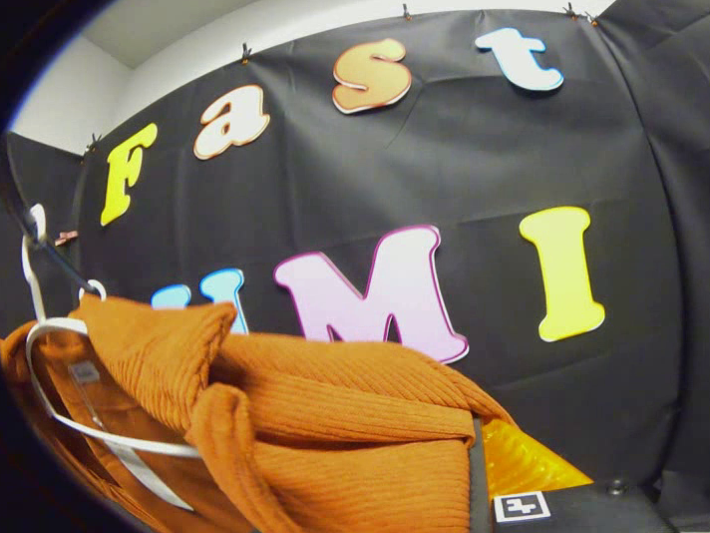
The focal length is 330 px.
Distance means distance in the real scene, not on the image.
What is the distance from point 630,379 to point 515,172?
62.5 cm

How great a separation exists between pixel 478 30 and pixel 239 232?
91.5 cm

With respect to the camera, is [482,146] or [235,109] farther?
[235,109]

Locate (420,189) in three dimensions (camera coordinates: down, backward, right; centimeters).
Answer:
(-18.2, -63.2, 13.0)

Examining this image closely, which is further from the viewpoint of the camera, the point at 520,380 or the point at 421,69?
the point at 421,69

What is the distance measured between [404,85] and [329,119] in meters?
0.21

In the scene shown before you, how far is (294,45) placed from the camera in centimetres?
74.7

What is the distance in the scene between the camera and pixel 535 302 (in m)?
0.55

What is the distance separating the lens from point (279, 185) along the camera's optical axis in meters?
0.70

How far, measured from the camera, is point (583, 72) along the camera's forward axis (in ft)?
1.86

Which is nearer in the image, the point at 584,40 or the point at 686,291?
the point at 686,291

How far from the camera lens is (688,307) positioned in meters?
0.45

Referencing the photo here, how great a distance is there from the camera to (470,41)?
2.114 feet

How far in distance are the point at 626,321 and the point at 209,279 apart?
975 millimetres

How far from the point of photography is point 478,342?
1.869 feet

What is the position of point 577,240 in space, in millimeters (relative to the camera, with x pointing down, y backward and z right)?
(-63, -533, 452)

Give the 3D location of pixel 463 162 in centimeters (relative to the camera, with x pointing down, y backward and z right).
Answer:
(-25.5, -61.6, 22.0)

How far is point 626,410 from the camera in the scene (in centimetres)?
47.6

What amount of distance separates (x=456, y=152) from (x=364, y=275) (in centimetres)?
35.9

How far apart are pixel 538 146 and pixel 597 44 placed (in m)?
0.64

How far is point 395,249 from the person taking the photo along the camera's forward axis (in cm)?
63.4
